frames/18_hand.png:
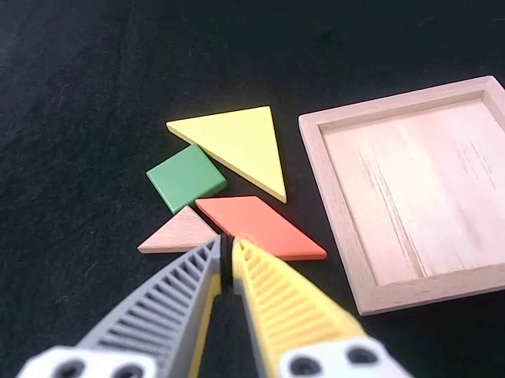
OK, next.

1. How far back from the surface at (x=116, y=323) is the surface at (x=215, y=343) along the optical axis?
6.9 centimeters
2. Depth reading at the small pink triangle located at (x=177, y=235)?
18.7 centimeters
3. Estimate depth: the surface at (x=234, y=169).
20.5 centimeters
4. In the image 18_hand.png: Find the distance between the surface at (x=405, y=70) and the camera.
23.4 centimeters
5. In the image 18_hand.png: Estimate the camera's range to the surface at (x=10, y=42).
31.2 centimeters
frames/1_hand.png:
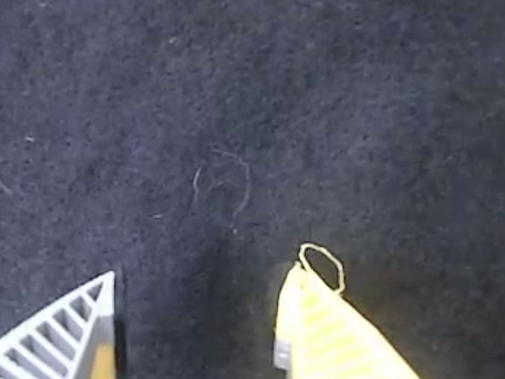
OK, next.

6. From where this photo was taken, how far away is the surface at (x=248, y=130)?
14.9 centimeters
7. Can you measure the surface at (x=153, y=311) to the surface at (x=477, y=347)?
6.8 centimeters
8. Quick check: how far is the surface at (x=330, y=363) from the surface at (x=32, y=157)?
9.1 centimeters
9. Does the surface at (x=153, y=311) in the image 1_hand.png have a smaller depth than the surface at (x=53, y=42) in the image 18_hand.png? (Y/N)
Y
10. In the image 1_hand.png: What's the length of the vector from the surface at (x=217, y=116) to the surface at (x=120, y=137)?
2.3 centimeters
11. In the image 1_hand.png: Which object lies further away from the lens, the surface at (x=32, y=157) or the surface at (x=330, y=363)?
the surface at (x=32, y=157)
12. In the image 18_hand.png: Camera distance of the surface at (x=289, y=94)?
23.5 centimeters
